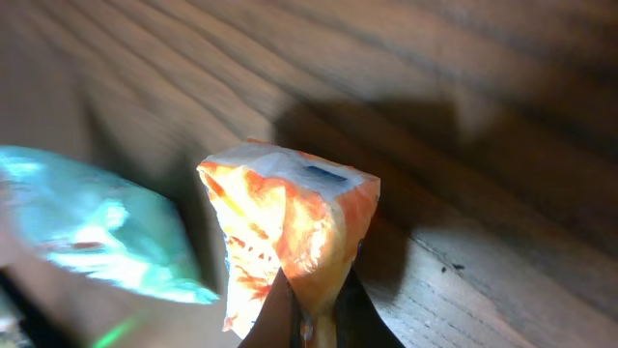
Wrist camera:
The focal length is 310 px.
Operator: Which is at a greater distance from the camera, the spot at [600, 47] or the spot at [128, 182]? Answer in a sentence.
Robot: Comparing the spot at [128, 182] and the spot at [600, 47], the more distant object is the spot at [128, 182].
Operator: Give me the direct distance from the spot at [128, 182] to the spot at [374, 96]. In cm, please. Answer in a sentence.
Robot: Measured point to point, the spot at [128, 182] and the spot at [374, 96] are 15.3 centimeters apart.
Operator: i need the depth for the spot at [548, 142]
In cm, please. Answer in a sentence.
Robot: From the viewpoint of this photo, the spot at [548, 142] is 7.3 centimeters away.
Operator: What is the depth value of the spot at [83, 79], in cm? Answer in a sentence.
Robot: The z-distance from the camera to the spot at [83, 79] is 17.5 centimeters.
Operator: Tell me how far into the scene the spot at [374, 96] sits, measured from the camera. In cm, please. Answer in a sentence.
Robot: In camera coordinates, the spot at [374, 96] has a depth of 9.1 centimeters.
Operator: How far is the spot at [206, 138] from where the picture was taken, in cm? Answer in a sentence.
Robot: Judging by eye, the spot at [206, 138] is 13.6 centimeters from the camera.
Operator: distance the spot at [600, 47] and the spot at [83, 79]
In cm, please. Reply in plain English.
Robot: Straight-line distance, the spot at [600, 47] to the spot at [83, 79]: 21.8 centimeters.
